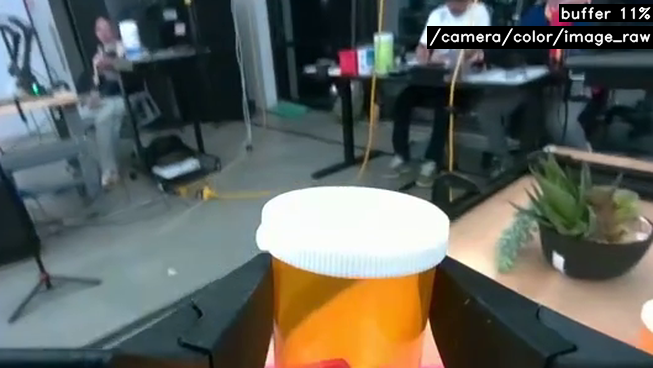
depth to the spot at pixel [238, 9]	13.6 ft
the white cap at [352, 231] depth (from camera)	0.3 ft
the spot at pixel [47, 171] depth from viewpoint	8.6 ft
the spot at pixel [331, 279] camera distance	0.3 ft
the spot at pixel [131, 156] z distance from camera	10.4 ft
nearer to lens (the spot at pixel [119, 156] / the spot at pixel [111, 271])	The spot at pixel [111, 271]
